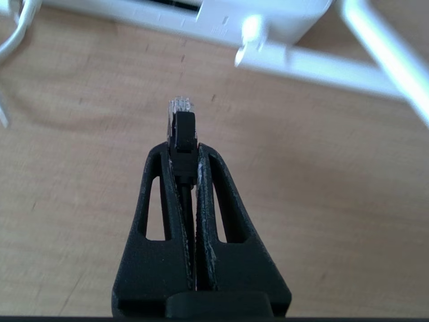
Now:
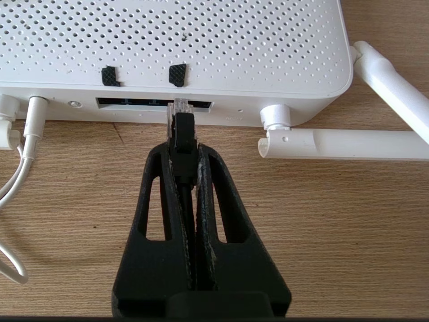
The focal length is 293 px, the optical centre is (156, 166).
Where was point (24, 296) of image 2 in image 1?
[9, 148]
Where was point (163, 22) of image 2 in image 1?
out of view
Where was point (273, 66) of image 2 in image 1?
out of view
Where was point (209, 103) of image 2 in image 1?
[198, 9]
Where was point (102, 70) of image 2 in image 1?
out of view
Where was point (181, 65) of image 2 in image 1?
out of view
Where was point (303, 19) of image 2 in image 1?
out of view
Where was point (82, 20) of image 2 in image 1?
out of view
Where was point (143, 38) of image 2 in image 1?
out of view
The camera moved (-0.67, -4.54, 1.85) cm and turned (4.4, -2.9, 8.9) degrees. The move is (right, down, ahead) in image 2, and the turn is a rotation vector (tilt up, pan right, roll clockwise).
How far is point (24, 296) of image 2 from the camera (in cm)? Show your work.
Match in image 1: (9, 148)
Lens distortion: small
With the camera's turn undone = (9, 148) rotated by (-4.4, 2.9, -8.9) degrees = (28, 192)
Parallax in y = 192 - 296 = -104 px
Pixels from centre = 192 - 166 = 26 px
Depth = (focal length · move down - pixels from centre · move ahead) / parallax = (293 · (-4.54) - 26 · 1.85) / (-104) = (-1330.22 - 48.1) / (-104) = -1378.32 / (-104) = 13.3 cm
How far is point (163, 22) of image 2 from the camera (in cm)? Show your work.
Match in image 1: out of view, so can't triangulate
Depth by eye ≈ 13.7 cm
